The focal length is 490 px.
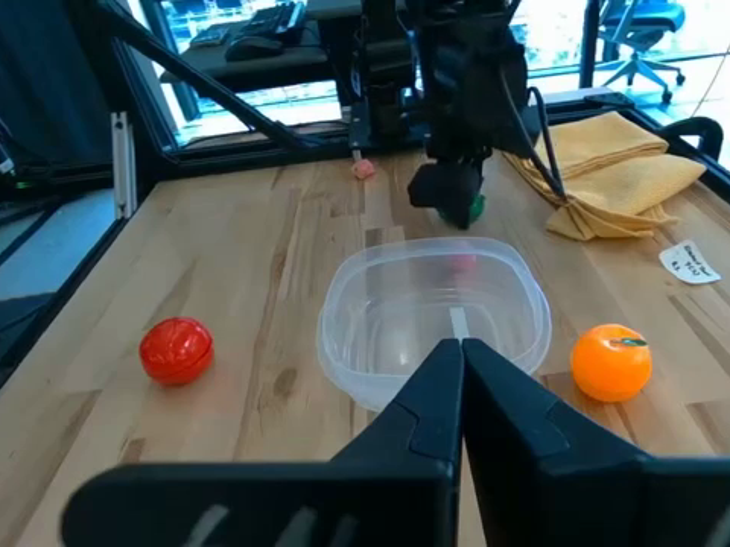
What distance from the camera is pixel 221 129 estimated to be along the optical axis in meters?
0.874

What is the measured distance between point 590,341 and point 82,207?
0.786m

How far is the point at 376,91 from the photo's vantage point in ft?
2.323

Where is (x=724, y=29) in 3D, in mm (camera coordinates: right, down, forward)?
(2554, -1739, 3218)

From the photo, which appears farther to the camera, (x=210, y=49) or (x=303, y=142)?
(x=210, y=49)

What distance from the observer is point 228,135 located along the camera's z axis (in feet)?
2.789

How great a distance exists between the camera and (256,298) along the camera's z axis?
0.498 m

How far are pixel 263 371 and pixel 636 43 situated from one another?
396.4 cm

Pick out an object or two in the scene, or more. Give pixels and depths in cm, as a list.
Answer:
- rolling office chair [637,44]: 333.5 cm

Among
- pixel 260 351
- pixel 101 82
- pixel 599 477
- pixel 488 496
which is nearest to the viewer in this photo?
pixel 599 477

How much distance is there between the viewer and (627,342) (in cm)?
31.6

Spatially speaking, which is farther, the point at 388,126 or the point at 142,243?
the point at 388,126

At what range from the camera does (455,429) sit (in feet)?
0.212

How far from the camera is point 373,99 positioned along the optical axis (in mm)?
718

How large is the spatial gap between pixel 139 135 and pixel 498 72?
55.2 cm

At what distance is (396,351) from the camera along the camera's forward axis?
408mm

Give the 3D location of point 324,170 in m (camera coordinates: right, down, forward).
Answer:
(-0.057, -0.150, 0.730)

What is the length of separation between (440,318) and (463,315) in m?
0.021
